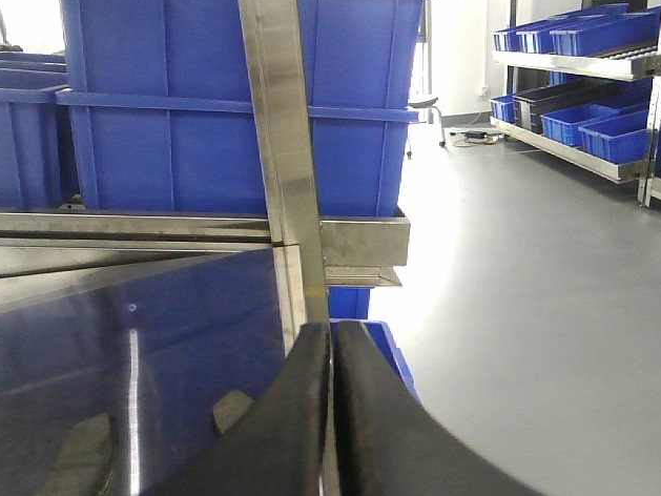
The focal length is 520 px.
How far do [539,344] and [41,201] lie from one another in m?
1.421

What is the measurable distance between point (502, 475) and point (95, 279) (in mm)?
611

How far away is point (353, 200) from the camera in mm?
729

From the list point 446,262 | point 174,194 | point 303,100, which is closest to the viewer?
point 303,100

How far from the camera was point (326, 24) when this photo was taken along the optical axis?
641 mm

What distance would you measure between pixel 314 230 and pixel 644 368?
1.270m

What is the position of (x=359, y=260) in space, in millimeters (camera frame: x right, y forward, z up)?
(40, 715, -17)

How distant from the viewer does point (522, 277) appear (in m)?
2.012

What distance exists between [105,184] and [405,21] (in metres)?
0.443

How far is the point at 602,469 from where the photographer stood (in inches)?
46.51

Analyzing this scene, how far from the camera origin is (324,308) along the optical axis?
2.227 feet

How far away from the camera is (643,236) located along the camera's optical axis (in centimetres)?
225.6

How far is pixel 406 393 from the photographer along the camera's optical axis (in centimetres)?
8.8

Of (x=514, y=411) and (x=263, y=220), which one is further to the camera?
(x=514, y=411)

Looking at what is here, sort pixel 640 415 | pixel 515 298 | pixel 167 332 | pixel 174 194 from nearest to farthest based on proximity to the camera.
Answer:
pixel 167 332 < pixel 174 194 < pixel 640 415 < pixel 515 298

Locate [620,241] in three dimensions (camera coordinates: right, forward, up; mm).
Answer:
(1227, 2233, 30)

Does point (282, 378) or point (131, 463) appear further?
point (131, 463)

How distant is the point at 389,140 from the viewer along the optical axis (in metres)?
0.700

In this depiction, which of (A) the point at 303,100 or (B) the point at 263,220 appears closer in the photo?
(A) the point at 303,100

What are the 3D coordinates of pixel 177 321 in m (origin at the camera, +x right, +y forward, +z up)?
(-0.144, 0.494, -0.069)

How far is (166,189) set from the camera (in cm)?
70.7

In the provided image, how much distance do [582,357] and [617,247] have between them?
2.796ft

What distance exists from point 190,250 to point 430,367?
3.555 feet
